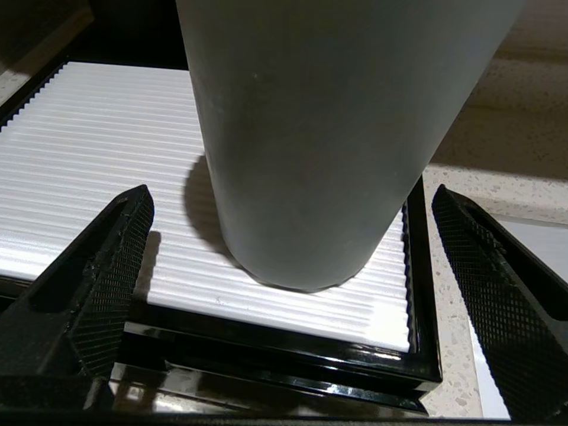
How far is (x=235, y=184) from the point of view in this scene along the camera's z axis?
0.10m

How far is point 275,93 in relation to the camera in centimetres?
7.1

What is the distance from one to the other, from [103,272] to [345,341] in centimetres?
7.5

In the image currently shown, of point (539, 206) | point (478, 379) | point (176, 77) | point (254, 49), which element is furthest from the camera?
point (539, 206)

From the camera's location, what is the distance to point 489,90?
1.031 feet

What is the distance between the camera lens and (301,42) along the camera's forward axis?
0.06 metres

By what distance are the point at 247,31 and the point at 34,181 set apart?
5.50 inches

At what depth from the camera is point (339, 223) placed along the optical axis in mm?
103

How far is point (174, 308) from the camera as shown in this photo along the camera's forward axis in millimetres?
124

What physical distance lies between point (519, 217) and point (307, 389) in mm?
216

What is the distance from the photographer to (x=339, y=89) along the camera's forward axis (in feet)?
0.22

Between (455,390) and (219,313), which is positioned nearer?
(219,313)

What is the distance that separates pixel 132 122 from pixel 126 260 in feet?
0.37

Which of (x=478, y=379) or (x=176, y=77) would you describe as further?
(x=176, y=77)

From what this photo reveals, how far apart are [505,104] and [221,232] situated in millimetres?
282

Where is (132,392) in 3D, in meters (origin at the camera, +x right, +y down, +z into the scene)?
(-0.068, 0.081, 0.167)

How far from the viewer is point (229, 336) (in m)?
0.12

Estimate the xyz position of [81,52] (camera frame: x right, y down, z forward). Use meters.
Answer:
(-0.125, -0.100, 0.231)

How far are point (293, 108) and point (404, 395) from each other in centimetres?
9.8

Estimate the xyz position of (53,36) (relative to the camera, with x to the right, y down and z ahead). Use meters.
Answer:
(-0.182, -0.139, 0.292)

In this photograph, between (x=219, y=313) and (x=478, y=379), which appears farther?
(x=478, y=379)

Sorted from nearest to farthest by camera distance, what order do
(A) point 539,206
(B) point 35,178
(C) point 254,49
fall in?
(C) point 254,49
(B) point 35,178
(A) point 539,206

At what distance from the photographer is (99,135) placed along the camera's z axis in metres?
0.18
